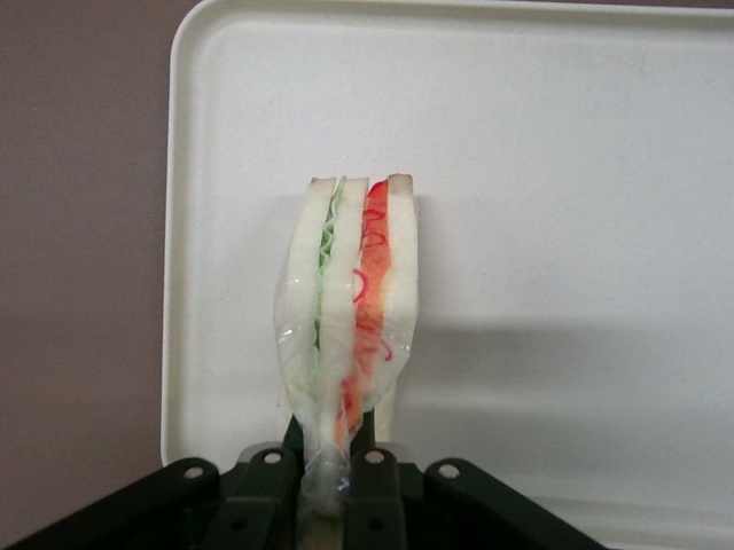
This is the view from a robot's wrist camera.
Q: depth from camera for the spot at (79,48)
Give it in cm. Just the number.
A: 23.2
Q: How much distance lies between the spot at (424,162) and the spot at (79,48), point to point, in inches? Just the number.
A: 7.5
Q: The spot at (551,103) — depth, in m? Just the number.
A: 0.221
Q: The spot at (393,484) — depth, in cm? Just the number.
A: 10.5
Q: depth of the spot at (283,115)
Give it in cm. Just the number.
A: 22.7
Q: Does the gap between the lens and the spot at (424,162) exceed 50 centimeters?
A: No
